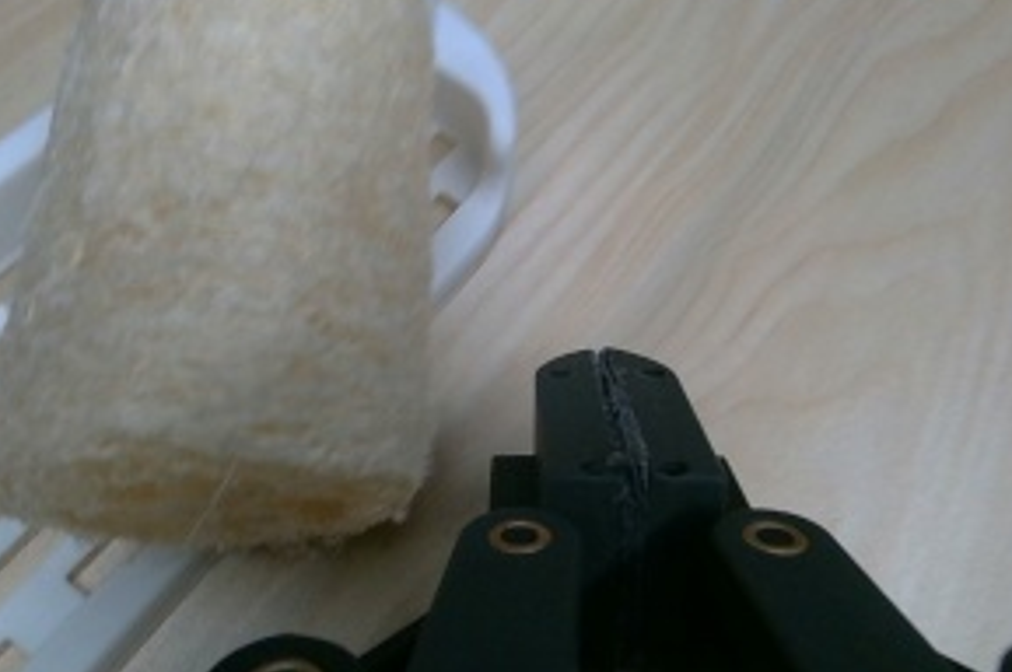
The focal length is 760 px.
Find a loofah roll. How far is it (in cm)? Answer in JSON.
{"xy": [204, 418], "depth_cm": 7.0}
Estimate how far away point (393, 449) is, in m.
0.087
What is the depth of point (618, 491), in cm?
7.6
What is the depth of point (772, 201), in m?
0.151
